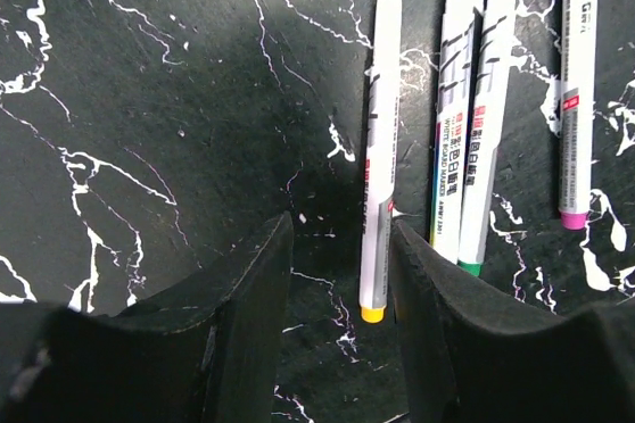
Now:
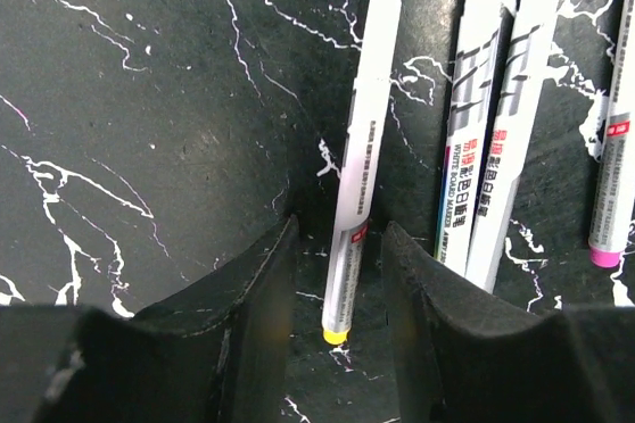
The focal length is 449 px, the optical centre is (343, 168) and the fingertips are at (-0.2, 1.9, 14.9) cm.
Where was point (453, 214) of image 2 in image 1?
[446, 183]
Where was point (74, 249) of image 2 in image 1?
[96, 242]
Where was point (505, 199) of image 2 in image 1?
[488, 169]
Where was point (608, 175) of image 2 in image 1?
[568, 144]
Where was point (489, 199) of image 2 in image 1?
[475, 169]
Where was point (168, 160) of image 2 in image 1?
[195, 147]
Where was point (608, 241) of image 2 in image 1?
[575, 204]
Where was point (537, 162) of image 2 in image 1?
[510, 138]
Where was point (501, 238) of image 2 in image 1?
[487, 209]
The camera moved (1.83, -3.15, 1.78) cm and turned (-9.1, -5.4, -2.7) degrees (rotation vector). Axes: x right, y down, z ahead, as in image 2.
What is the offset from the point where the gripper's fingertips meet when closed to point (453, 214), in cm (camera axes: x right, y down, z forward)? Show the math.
Match in image 1: (446, 183)
Lens distortion: small
Corrected for the turn = (446, 183) rotated by (9.1, 5.4, 2.7) degrees = (493, 117)
Shift in y = 117 − 214 = -97 px
Pixels from centre = 117 − 168 = -51 px
Depth = (focal length × move down − pixels from centre × move ahead) ÷ shift = (449 × (-3.15) − (-51) × 1.78) ÷ (-97) = (-1414.35 − (-90.78)) ÷ (-97) = -1323.57 ÷ (-97) = 13.6 cm
Right of the camera = (x − centre x) × depth ÷ focal length = (453 − 343) × 13.6 ÷ 449 = 3.3 cm
Down from the camera = (y − centre y) × depth ÷ focal length = (214 − 168) × 13.6 ÷ 449 = 1.4 cm
From the fingertips = (right, down, depth) − fingertips = (3.3, 1.4, 13.6) − (-0.2, 1.9, 14.9) = (3.5, -0.5, -1.3) cm
If I closed now, would that point be between the fingertips? maybe
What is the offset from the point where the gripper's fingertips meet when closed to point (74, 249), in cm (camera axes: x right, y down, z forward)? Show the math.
Match in image 1: (96, 242)
Lens distortion: small
Corrected for the turn = (96, 242) rotated by (9.1, 5.4, 2.7) degrees = (150, 158)
Shift in y = 158 − 249 = -91 px
Pixels from centre = 158 − 168 = -10 px
Depth = (focal length × move down − pixels from centre × move ahead) ÷ shift = (449 × (-3.15) − (-10) × 1.78) ÷ (-91) = (-1414.35 − (-17.8)) ÷ (-91) = -1396.55 ÷ (-91) = 15.3 cm
Right of the camera = (x − centre x) × depth ÷ focal length = (74 − 343) × 15.3 ÷ 449 = -9.2 cm
Down from the camera = (y − centre y) × depth ÷ focal length = (249 − 168) × 15.3 ÷ 449 = 2.8 cm
From the fingertips = (right, down, depth) − fingertips = (-9.2, 2.8, 15.3) − (-0.2, 1.9, 14.9) = (-9.0, 0.9, 0.4) cm
If I closed now, would that point be between the fingertips? no
